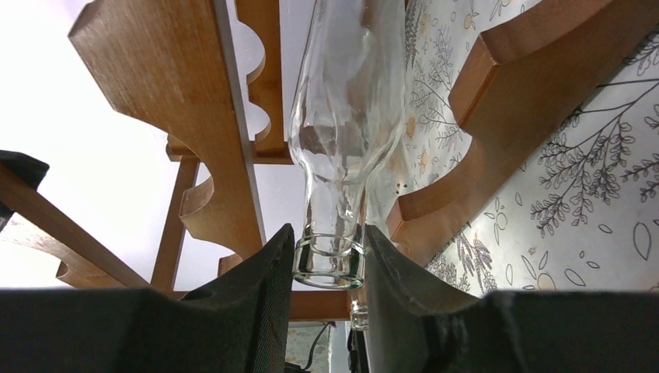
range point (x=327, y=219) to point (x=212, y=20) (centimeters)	7.9
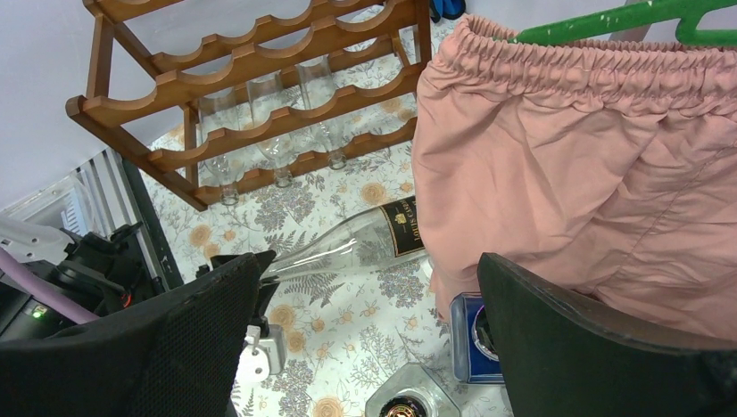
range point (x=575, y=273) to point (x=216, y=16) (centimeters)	70.3
